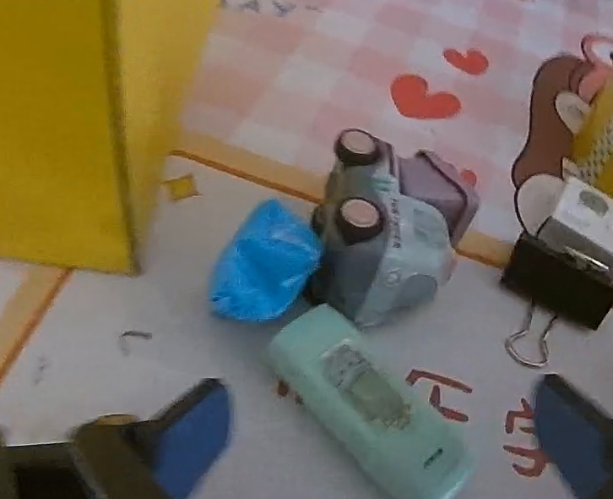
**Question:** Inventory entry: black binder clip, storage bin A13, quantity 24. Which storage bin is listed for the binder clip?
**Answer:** Bin A13

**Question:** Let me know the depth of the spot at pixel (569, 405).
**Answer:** 4.6 in

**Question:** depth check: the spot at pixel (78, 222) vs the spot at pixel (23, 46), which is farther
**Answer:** the spot at pixel (78, 222)

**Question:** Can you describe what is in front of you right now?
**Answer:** A toy vehicle lies tipped on its side next to a crinkled blue item, with a pale green device in front of them. A yellow box-like object stands on the left, and a black binder clip is on the right. They all rest on a printed mat with red hearts, pink checks and a cartoon character.

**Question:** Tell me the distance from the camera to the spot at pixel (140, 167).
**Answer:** 7.3 in

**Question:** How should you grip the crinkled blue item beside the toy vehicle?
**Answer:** Gently, with a light squeeze

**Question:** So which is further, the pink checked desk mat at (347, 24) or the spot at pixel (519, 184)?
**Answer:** the pink checked desk mat at (347, 24)

